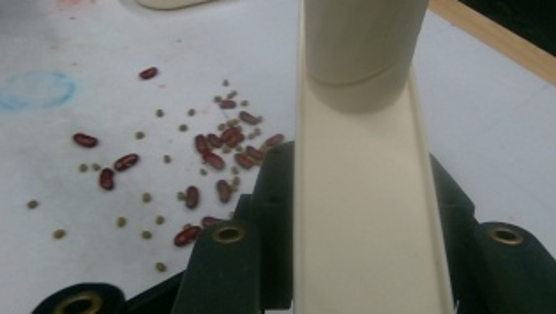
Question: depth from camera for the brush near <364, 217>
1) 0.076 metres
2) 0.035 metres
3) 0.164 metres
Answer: 1

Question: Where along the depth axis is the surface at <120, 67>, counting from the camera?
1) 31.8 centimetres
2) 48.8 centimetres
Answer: 1

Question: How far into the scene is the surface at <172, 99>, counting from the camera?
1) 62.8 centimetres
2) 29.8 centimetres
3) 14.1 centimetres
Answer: 2

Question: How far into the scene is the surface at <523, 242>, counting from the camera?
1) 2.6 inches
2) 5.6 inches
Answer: 1

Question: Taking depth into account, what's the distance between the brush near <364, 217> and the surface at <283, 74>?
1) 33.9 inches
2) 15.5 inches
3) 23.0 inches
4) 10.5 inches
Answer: 4

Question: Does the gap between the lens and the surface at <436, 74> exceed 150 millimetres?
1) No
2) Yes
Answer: 2

